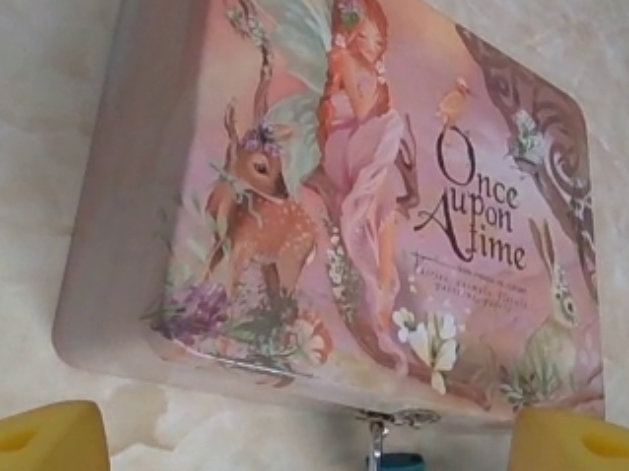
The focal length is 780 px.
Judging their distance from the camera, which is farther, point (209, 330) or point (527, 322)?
point (527, 322)

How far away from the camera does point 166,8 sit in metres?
0.293

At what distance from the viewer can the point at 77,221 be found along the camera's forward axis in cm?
30.6

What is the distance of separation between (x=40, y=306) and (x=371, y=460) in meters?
0.164

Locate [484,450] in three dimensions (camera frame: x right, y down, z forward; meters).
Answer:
(0.094, 0.119, 0.446)

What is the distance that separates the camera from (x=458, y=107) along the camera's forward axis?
35.1 cm

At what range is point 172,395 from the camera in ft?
1.067

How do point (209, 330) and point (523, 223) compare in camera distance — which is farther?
point (523, 223)

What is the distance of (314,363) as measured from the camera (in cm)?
26.6

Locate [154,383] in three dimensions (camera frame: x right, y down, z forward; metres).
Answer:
(-0.064, 0.059, 0.318)

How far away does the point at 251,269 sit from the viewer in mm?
258

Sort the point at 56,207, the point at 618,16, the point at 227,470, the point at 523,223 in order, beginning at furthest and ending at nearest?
the point at 618,16
the point at 523,223
the point at 227,470
the point at 56,207

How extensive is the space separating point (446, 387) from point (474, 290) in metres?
0.046

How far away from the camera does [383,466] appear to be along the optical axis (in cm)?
36.4

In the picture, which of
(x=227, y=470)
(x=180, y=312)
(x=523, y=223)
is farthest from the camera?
(x=523, y=223)

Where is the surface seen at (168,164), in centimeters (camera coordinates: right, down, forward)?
(-4.8, -2.3, 25.2)

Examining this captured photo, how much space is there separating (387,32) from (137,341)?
0.170 meters

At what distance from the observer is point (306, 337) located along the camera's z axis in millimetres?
266

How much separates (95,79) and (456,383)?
0.195 meters

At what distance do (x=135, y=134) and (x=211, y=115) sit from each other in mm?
40

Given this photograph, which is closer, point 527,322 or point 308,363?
point 308,363

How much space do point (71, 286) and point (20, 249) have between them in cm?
2.4

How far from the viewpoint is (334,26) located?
0.306m
